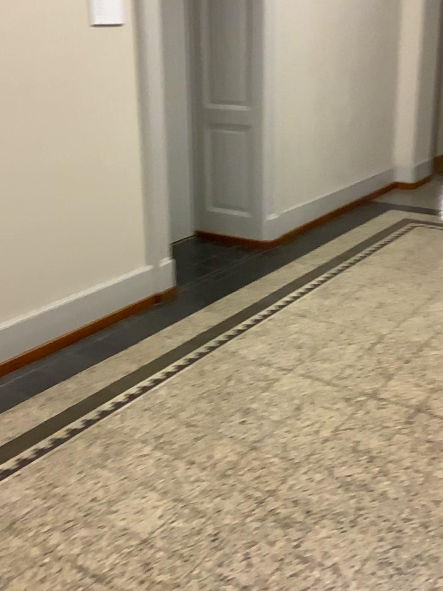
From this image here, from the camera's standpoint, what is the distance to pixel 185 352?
11.8 feet

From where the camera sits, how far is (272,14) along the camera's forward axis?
463cm

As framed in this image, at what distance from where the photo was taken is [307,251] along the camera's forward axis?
4958 mm

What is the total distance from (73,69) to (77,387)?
147 centimetres

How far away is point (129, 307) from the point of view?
4.05m

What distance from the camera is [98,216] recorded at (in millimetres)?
3770

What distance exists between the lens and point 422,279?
4409 mm

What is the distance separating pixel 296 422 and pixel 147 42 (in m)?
2.14

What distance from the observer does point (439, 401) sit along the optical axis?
10.1ft

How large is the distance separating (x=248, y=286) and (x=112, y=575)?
2.41 metres

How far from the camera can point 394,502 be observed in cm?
248

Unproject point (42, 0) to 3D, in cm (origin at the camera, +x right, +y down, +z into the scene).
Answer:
(-79, -130, 319)

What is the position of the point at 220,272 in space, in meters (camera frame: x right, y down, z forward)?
(-0.01, -0.15, 4.65)

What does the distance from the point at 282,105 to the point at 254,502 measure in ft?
10.1

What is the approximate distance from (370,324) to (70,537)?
2022mm

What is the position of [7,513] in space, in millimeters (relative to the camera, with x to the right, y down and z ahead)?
(-688, 697, 2470)

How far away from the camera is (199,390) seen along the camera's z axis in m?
3.23

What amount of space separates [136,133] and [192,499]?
2.09m
